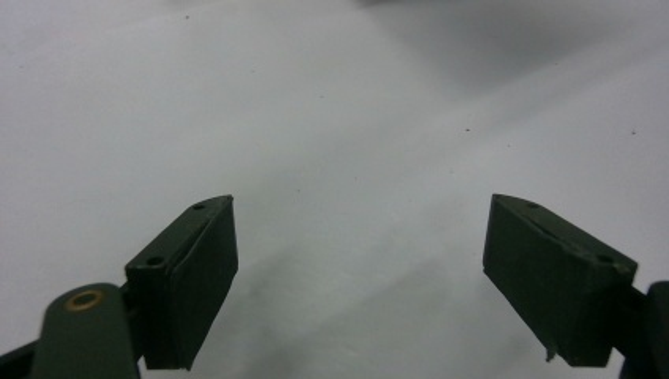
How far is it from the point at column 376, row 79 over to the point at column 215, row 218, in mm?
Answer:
About 125 mm.
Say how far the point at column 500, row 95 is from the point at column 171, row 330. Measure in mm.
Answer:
About 176 mm.
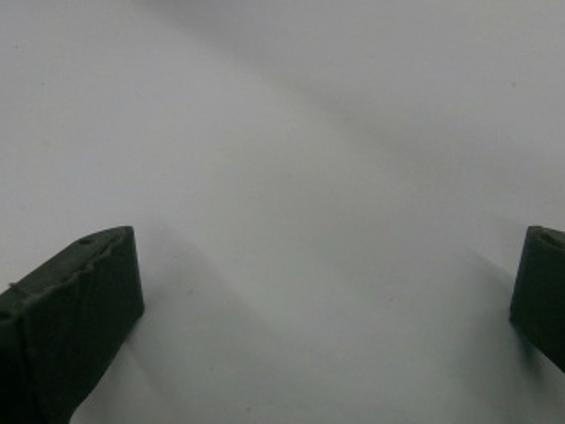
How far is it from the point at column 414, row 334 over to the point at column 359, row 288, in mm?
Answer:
About 18 mm.
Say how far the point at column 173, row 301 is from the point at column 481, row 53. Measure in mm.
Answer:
About 137 mm.
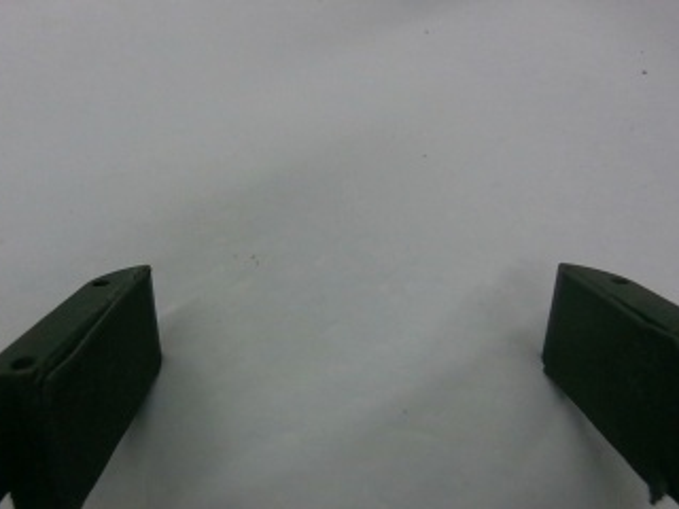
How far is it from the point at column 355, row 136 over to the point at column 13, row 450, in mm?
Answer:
About 108 mm.
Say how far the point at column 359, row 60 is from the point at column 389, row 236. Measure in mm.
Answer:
About 67 mm.
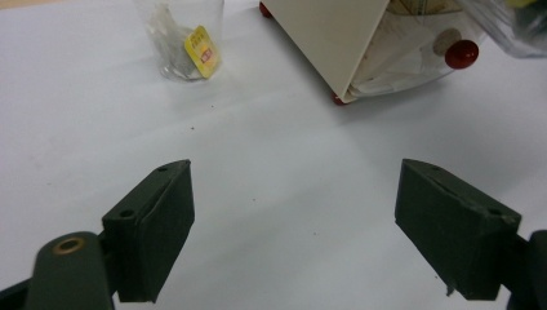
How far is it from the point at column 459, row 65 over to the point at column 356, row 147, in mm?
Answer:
About 80 mm.
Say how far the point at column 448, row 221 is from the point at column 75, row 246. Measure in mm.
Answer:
About 90 mm.
